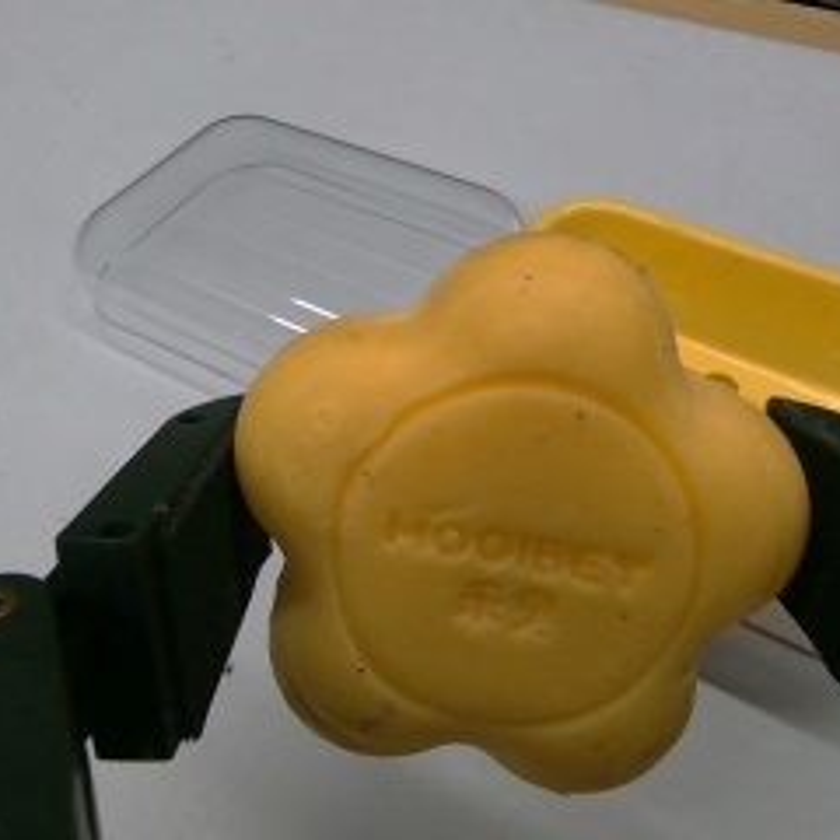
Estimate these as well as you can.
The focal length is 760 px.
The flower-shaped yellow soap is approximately 52 mm in width.
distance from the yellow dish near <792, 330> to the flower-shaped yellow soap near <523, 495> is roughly 167 mm
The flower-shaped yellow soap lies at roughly 70 mm from the camera.
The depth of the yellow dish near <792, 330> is 208 mm.
